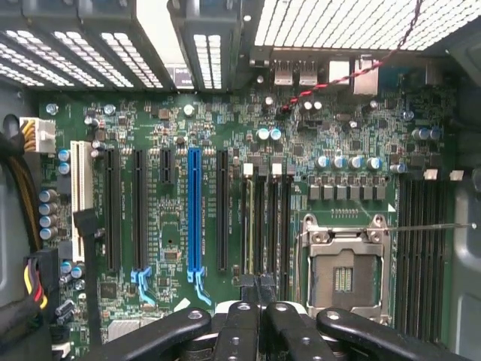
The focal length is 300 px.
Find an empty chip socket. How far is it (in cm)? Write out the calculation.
Position in the image: (343, 274)
Edges: (310, 267), (390, 268)
Apparent size = sqrt((390 - 310)**2 + (268 - 267)**2) = 80 px
True size ~ 6.6 cm
Distance = focal length * true size / apparent size = 300 * 6.6 / 80 = 24.8 cm
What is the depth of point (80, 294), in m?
0.23
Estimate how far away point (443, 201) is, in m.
0.24
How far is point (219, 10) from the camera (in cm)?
11.5
